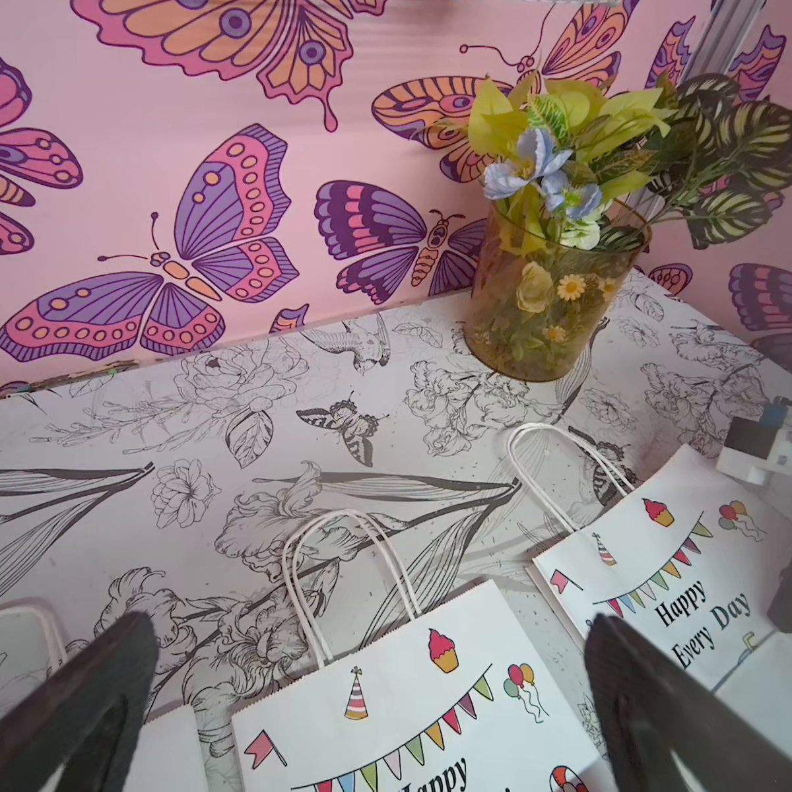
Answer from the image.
In the eye-in-hand camera, the up/down gap between the gripper's aim and the potted plant at x=582, y=146 is nine centimetres up.
In the gripper's forward direction, the gap from the tips to the plant pot at x=547, y=287 measures thirty-eight centimetres.
The photo places the potted plant at x=582, y=146 at a depth of thirty-eight centimetres.
To face the bag at x=441, y=711 head-on, the hand should translate four centimetres to the right and twenty-two centimetres down.
The bag at x=441, y=711 lies ahead of the gripper tips, along the gripper axis, by eleven centimetres.
